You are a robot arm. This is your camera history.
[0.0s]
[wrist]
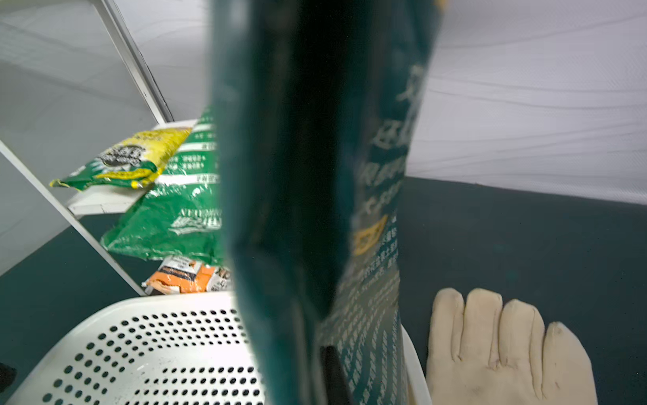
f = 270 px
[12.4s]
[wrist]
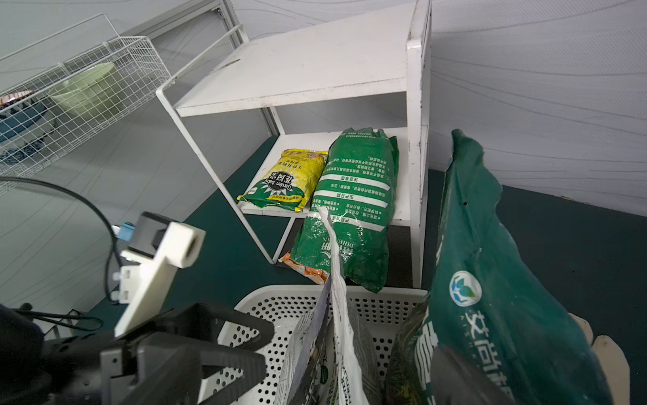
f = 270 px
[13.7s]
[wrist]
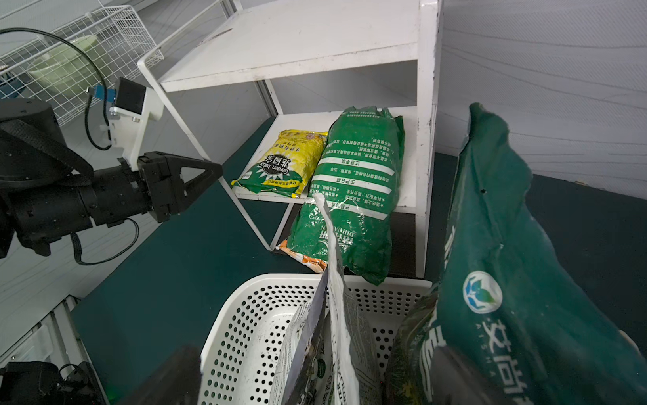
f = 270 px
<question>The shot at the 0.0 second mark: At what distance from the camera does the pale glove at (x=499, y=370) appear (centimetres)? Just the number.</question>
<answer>26.3</answer>
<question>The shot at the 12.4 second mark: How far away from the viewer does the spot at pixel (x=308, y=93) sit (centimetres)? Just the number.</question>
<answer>26.4</answer>
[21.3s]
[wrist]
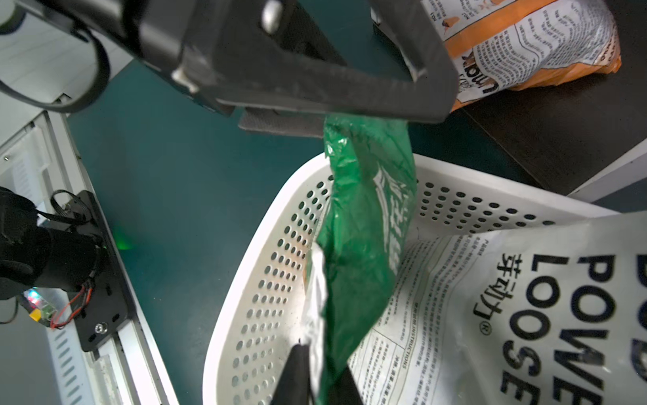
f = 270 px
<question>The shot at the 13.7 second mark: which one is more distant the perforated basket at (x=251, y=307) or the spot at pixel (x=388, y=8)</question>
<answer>perforated basket at (x=251, y=307)</answer>
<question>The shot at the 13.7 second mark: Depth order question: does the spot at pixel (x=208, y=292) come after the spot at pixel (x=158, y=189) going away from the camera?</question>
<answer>yep</answer>
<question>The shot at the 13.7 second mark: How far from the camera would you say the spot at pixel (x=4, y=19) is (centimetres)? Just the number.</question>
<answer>42.6</answer>
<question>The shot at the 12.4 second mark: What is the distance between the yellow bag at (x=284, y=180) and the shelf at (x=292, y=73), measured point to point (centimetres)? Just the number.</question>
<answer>14.8</answer>
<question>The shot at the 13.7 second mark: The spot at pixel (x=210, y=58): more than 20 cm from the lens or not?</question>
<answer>yep</answer>
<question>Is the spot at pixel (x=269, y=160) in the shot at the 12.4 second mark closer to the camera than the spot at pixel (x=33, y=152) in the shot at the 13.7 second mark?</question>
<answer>nope</answer>
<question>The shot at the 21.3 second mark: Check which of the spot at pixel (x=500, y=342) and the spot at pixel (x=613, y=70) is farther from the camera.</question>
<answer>spot at pixel (x=613, y=70)</answer>
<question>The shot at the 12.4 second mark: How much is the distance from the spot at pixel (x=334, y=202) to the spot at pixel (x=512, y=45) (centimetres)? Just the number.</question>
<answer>37.5</answer>
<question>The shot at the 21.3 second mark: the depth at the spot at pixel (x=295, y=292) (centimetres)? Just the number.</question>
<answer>26.4</answer>
